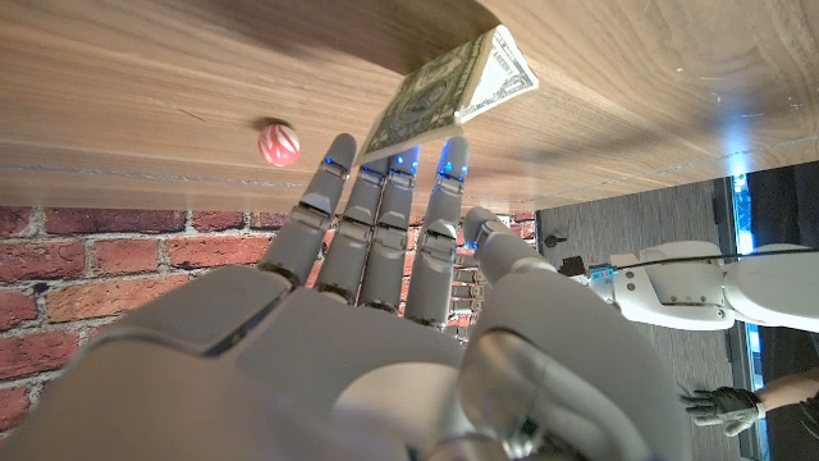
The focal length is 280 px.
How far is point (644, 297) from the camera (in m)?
0.314
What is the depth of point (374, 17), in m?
0.141
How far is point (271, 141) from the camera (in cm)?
23.5
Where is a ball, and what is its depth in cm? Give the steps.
Position in the image: (277, 136)
Endpoints: (259, 145), (298, 145)
Apparent size = 298 - 259 = 39 px
Physical size ≈ 3.1 cm
Distance = focal length * physical size / apparent size = 280 * 3.1 / 39 = 22.3 cm
